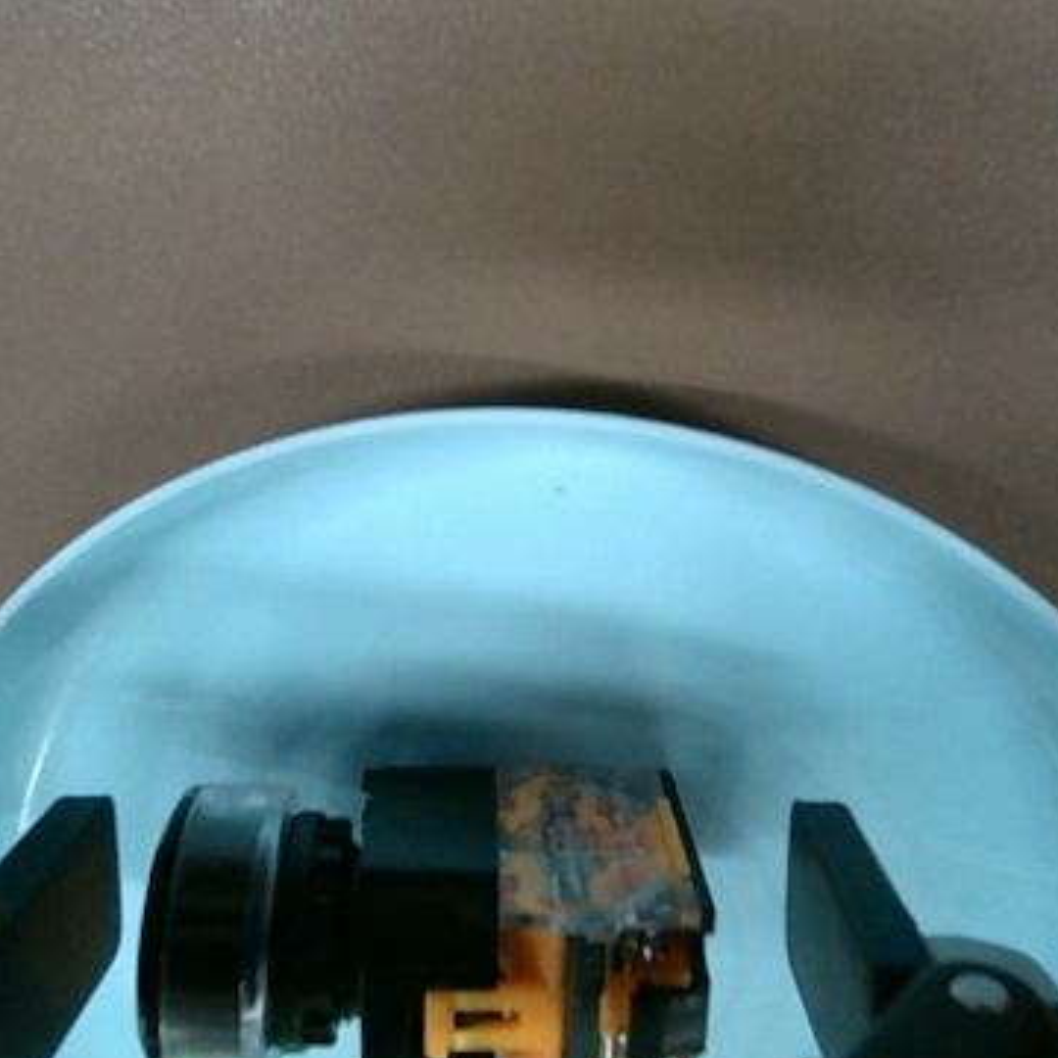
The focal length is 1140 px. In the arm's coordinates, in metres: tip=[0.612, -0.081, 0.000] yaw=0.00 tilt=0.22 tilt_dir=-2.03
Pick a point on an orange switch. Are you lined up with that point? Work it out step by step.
Orange switch: pixel (527, 921)
Going straight down, the gripper lands at: (452, 863)
Offset right in the image ≈ 0.014 m
Offset up in the image ≈ 0.017 m, after correcting for the viewing angle (in raw pixels, the point is below the landing spot)
Image right, in the arm's axes = (cos(yaw), sin(yaw)) = (cos(0.00), sin(0.00)) = (1.000, 0.000)
Image up, in the arm's axes = (-sin(yaw), cos(yaw)) = (0.000, 1.000)
Move = offset right × image right + offset up × image up = 0.014 × (1.000, 0.000) + 0.017 × (0.000, 1.000) = (0.014, 0.017) m
Target = tip + move = (0.612, -0.081) + (0.014, 0.017) = (0.626, -0.064) m
Distance to move = √(0.014² + 0.017²) = 0.022 m
Lined up (within 0.02 m)? 0.022 ≥ 0.02, so no
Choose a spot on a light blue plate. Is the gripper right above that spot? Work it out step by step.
Light blue plate: pixel (545, 539)
Going straight down, the gripper lands at: (452, 863)
Offset right in the image ≈ 0.014 m
Offset up in the image ≈ 0.053 m
Image right, in the arm's axes = (cos(yaw), sin(yaw)) = (cos(0.00), sin(0.00)) = (1.000, 0.000)
Image up, in the arm's axes = (-sin(yaw), cos(yaw)) = (0.000, 1.000)
Move = offset right × image right + offset up × image up = 0.014 × (1.000, 0.000) + 0.053 × (0.000, 1.000) = (0.014, 0.053) m
Target = tip + move = (0.612, -0.081) + (0.014, 0.053) = (0.626, -0.028) m
Distance to move = √(0.014² + 0.053²) = 0.055 m
Lined up (within 0.02 m)? 0.055 ≥ 0.02, so no
